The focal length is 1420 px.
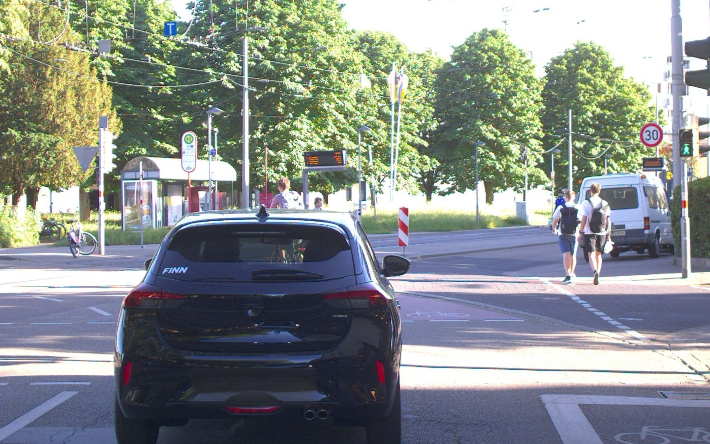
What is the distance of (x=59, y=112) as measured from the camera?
5797 cm

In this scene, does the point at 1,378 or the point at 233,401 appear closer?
the point at 233,401

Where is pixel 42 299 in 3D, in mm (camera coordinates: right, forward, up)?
(-4701, 21396, -1161)

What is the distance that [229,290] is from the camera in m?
7.85

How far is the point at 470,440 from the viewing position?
896 centimetres

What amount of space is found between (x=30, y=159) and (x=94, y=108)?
347 cm

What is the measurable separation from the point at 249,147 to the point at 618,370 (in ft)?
183

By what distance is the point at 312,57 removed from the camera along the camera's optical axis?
64.8m

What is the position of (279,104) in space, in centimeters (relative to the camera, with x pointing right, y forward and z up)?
(-359, 6788, 555)

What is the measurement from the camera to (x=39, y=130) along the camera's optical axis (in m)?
54.7

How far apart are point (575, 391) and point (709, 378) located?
1659mm

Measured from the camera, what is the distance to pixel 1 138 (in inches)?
1824

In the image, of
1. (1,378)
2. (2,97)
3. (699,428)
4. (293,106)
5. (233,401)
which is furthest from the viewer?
(293,106)

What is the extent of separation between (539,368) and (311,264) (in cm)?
531

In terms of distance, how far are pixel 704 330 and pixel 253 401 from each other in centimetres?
1029

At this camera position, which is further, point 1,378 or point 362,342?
point 1,378

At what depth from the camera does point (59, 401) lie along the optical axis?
10.6 m

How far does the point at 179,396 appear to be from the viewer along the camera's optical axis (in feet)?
26.0

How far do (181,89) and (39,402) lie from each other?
2523 inches

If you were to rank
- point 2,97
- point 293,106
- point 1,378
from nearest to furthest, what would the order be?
point 1,378
point 2,97
point 293,106

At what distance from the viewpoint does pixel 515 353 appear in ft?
46.4

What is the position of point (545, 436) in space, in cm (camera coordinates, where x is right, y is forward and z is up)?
(124, 924, -138)

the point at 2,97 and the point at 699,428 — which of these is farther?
the point at 2,97
